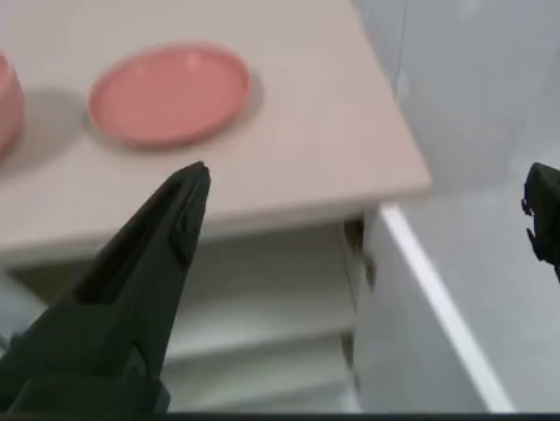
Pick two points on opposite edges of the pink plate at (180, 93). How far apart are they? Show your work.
Actual span ≈ 16.4 cm
Opposite edges: (89, 112), (250, 80)
Apparent span = √((250 − 89)² + (112 − 80)²) = 164 px
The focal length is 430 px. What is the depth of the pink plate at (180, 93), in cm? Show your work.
Depth = focal length × actual span ÷ apparent span = 430 × 16.4 ÷ 164 = 43.0 cm
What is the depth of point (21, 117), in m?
0.402
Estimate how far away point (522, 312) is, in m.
1.106
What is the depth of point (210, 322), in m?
0.661
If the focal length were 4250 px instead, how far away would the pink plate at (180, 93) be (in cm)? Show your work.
Depth = focal length × actual span ÷ apparent span = 4250 × 16.4 ÷ 164 = 425.0 cm
